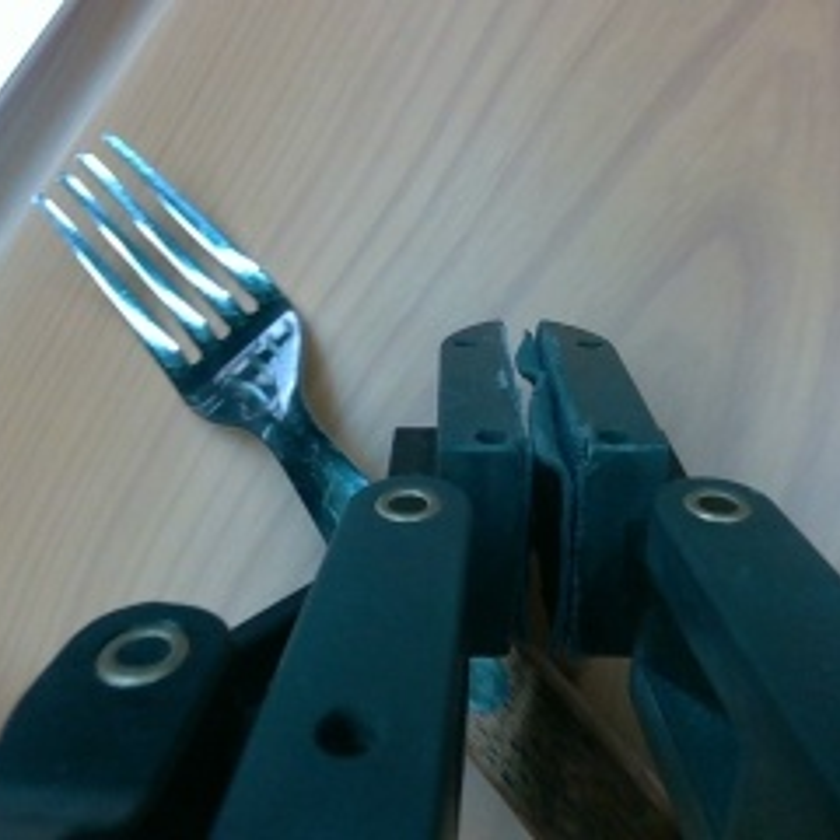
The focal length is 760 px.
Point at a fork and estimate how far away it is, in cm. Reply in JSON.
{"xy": [236, 365], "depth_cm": 12.9}
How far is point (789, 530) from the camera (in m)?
0.071
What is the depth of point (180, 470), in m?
0.125
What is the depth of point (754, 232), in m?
0.116
